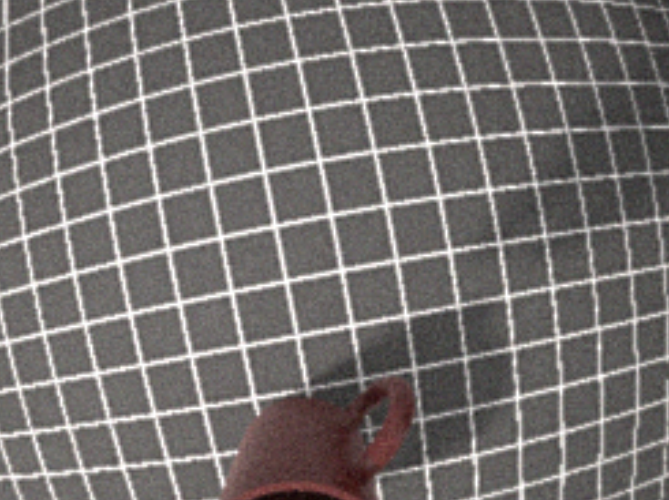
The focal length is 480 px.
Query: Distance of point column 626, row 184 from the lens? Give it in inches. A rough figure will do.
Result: 10 in.
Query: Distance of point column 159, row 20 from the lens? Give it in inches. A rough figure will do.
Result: 9 in.
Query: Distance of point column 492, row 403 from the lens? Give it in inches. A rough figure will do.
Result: 10 in.
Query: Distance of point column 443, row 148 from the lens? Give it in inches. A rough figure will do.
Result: 10 in.
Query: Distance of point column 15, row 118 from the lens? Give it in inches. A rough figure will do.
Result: 9 in.
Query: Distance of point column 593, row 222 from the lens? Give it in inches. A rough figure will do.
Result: 10 in.
